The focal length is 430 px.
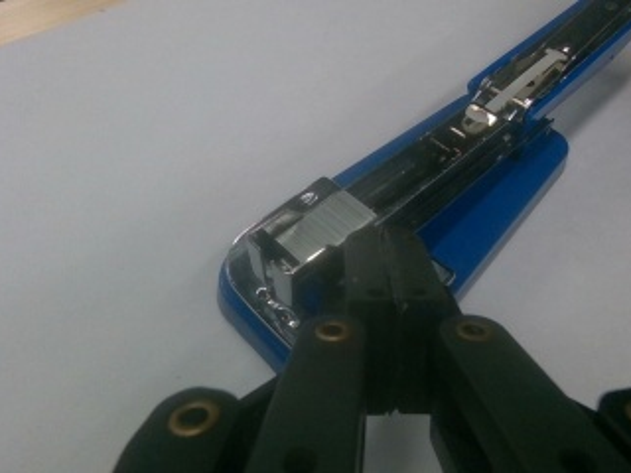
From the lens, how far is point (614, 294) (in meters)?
0.130

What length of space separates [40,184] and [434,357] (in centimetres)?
15.8

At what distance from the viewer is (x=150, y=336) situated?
12.6 cm

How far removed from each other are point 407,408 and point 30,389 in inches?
4.03

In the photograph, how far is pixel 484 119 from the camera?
0.435 feet

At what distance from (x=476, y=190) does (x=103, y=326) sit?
0.401ft

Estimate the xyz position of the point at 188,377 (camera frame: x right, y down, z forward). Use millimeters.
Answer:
(-35, 39, 119)

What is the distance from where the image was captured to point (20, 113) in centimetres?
18.8

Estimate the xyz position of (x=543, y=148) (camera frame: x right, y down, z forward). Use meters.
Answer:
(0.084, -0.032, 0.153)

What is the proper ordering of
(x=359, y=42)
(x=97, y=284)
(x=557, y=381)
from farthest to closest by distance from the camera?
(x=359, y=42)
(x=97, y=284)
(x=557, y=381)

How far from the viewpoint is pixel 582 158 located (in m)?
0.165

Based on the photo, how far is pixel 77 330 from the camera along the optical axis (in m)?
0.128

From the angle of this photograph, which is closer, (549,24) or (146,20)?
(549,24)

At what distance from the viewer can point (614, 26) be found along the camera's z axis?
0.159m

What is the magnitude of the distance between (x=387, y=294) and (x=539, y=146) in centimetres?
11.2

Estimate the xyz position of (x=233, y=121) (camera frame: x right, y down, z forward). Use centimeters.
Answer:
(-3.4, -4.9, 18.2)

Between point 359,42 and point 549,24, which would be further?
point 359,42

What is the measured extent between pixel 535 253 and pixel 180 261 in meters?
0.118

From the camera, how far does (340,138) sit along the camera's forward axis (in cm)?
17.5

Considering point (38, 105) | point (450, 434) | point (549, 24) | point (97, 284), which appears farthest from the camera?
point (38, 105)

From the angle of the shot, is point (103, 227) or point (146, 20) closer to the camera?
point (103, 227)

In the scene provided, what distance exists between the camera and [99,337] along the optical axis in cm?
12.7

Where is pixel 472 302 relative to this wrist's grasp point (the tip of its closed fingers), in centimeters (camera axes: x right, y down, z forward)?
(3.3, 1.3, 1.7)

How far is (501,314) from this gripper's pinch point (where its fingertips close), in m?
0.046

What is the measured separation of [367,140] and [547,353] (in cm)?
10.2

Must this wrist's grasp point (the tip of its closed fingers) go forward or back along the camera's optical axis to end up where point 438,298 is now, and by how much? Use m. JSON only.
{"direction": "back", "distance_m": 0.040}

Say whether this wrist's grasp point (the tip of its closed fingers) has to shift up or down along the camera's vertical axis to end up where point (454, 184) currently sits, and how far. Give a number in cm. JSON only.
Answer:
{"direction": "up", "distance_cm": 2.3}
